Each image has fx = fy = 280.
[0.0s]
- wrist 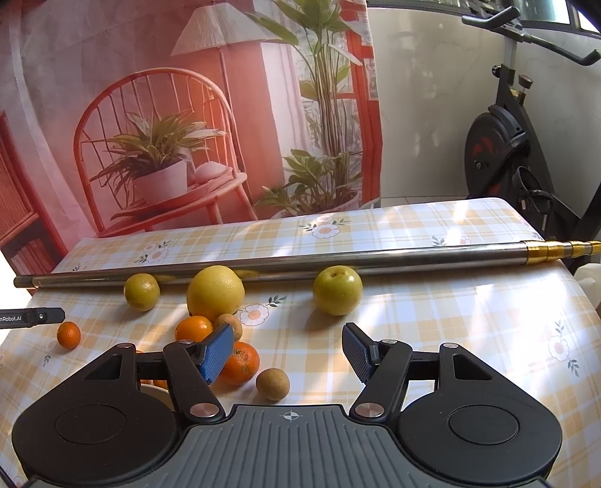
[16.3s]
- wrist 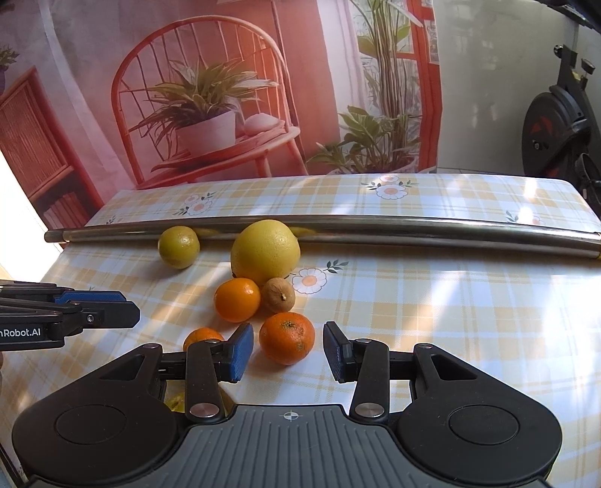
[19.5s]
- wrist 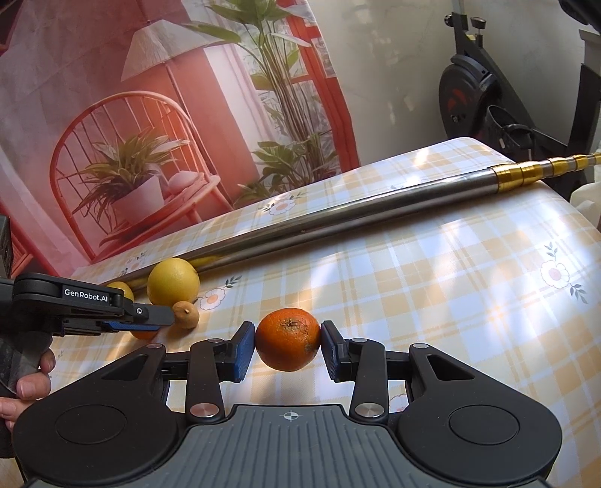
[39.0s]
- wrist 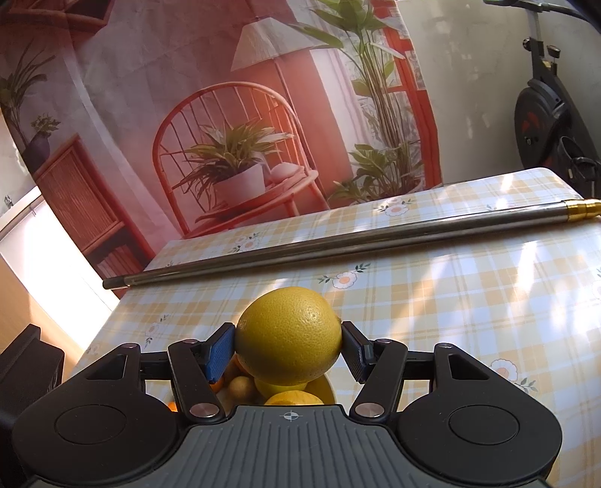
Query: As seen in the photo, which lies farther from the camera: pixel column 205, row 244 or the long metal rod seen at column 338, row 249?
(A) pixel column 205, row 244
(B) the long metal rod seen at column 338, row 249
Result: A
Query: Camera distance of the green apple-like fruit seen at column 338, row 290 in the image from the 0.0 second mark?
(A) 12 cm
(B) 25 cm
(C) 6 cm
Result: B
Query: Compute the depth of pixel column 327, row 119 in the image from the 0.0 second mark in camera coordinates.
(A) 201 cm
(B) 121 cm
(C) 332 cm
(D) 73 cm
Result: D
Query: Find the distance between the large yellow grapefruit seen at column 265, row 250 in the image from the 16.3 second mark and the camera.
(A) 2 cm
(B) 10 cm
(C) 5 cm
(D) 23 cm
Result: D
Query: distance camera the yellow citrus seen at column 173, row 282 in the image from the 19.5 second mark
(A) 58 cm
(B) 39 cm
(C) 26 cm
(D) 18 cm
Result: C
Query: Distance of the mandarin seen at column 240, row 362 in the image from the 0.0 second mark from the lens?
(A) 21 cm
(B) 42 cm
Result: A
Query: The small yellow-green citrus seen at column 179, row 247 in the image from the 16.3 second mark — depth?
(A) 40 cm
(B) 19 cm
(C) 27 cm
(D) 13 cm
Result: C
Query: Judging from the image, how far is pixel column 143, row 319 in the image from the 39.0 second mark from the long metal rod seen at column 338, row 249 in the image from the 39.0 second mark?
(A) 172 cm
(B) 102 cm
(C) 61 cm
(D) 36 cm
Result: D
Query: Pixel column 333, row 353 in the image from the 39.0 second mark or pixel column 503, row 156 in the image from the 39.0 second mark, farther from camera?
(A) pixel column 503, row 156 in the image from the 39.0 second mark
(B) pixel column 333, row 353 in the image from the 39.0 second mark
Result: A
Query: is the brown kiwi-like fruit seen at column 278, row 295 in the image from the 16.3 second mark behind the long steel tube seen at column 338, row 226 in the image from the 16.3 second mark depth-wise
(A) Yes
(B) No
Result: B
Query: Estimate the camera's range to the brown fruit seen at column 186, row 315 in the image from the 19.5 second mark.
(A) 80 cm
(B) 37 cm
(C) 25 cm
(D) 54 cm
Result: C
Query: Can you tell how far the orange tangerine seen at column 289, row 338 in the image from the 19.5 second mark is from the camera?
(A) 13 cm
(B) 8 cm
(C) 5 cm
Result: A
